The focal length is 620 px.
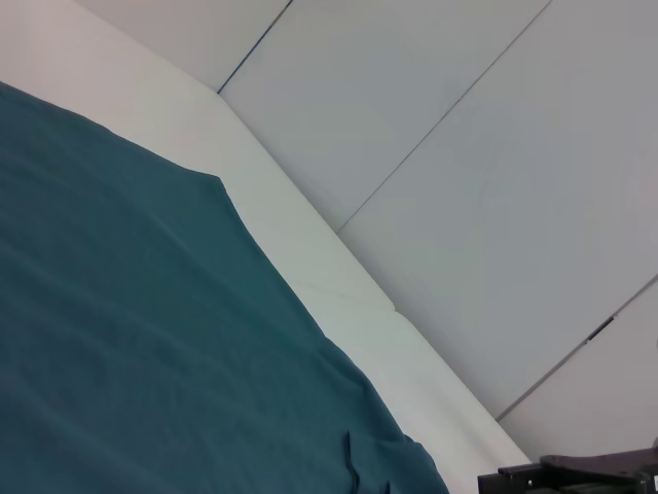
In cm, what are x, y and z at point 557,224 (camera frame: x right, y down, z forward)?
(32.5, -3.7, 87.1)

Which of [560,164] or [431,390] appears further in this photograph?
[560,164]

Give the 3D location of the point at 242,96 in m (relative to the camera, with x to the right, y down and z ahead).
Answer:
(-0.152, -0.294, 1.190)

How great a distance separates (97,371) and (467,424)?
50.7cm

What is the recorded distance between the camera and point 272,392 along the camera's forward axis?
1.469ft

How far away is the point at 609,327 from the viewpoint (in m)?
0.819

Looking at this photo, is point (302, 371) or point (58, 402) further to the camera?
point (302, 371)

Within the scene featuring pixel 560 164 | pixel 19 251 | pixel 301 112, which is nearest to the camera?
pixel 19 251

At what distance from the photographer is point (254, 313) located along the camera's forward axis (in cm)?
52.8

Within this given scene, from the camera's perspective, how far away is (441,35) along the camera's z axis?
1.001 m

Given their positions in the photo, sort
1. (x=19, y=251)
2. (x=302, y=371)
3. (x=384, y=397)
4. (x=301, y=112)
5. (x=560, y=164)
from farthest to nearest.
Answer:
(x=301, y=112)
(x=560, y=164)
(x=384, y=397)
(x=302, y=371)
(x=19, y=251)

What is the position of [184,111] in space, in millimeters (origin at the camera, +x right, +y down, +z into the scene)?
(-200, -203, 912)

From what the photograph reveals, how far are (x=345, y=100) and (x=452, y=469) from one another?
683 millimetres

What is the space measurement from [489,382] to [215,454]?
2.019 feet

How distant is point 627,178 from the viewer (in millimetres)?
835

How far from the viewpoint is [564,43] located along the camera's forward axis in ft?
2.958

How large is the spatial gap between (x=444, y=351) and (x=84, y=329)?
0.661 metres

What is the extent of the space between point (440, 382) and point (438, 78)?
0.488m

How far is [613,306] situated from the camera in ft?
2.689

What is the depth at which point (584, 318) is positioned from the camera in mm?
835

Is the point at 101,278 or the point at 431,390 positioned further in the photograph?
the point at 431,390

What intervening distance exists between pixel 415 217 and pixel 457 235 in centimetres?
7.5

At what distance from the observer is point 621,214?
0.832m
